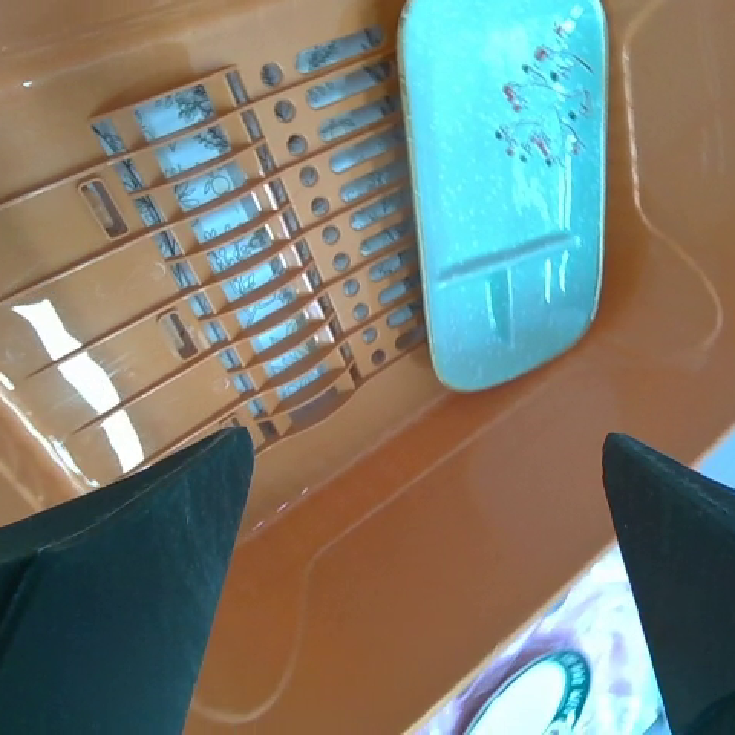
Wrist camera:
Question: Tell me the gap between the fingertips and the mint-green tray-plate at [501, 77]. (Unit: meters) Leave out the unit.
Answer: 0.250

